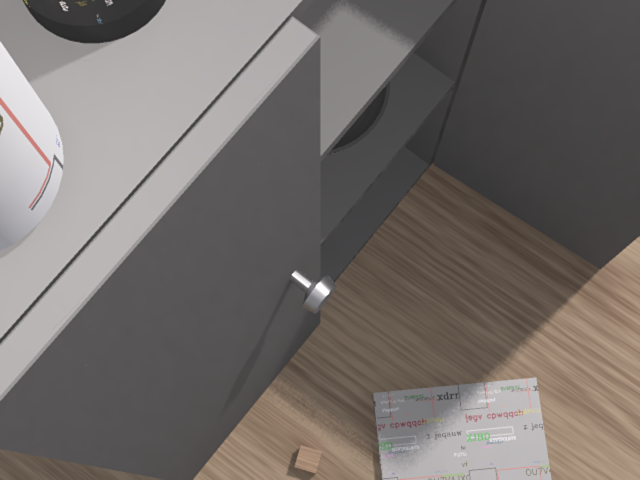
Input: What's the camera depth reading for the block @ <308, 459>? (in metres)
Output: approximately 0.940m
Input: How far is it from pixel <632, 249> over to the block @ <308, 459>? (in metres)
Output: approximately 0.388m
Input: How distant is pixel <481, 288> from pixel <243, 322>? (in metres)
Output: approximately 0.416m
Input: what depth is pixel <481, 288> at
(in metres)
Output: approximately 1.003m
Input: Find the real distance, not the image one, between pixel <424, 223> and pixel <326, 373>. (in metres)
Output: approximately 0.182m
